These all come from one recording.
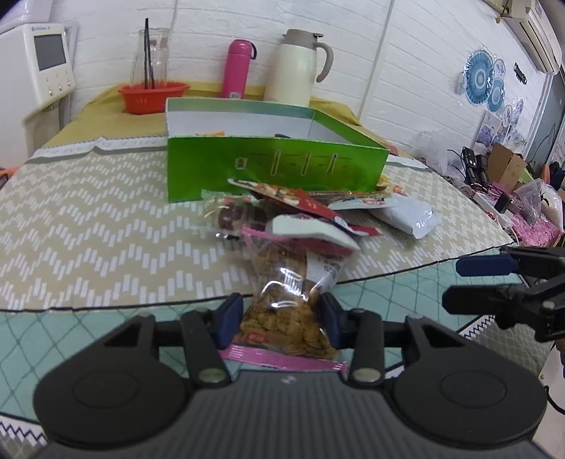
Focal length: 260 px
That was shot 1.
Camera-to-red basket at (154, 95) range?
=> approximately 45.6cm
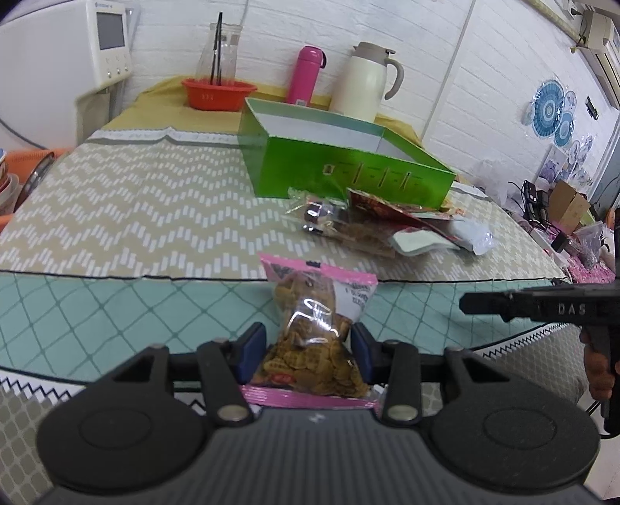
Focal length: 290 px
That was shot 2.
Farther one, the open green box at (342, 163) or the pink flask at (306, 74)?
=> the pink flask
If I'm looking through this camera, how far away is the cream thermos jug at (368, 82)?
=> approximately 64.2cm
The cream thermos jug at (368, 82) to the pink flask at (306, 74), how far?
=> approximately 16.1cm
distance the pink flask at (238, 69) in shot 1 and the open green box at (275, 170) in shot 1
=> approximately 48.8cm
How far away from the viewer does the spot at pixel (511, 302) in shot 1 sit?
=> approximately 10.3cm
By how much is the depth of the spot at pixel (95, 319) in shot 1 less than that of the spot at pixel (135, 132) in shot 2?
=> 23.7cm
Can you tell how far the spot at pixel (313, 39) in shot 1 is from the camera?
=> approximately 55.4cm
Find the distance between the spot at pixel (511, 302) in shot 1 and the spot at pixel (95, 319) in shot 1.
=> approximately 25.1cm
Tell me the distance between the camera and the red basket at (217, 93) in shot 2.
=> approximately 51.7cm
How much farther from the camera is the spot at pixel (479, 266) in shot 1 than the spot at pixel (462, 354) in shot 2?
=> 10.2cm
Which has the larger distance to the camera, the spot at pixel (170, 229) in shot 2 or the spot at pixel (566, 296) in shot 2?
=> the spot at pixel (170, 229) in shot 2
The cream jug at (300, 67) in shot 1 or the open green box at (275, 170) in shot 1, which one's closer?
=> the open green box
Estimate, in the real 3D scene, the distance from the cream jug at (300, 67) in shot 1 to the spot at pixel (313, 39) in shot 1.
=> approximately 9.4cm
